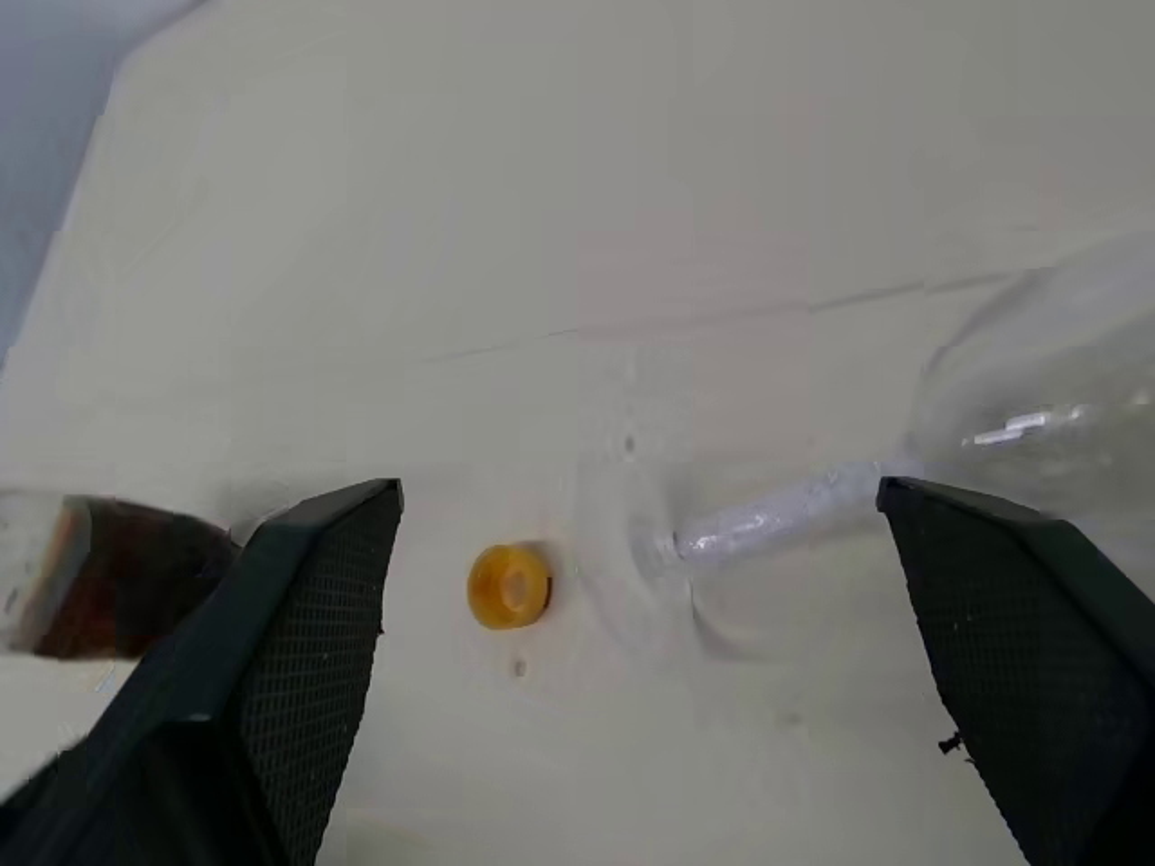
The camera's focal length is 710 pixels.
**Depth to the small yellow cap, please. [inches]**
roughly 9.9 inches

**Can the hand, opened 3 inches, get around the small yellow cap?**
yes

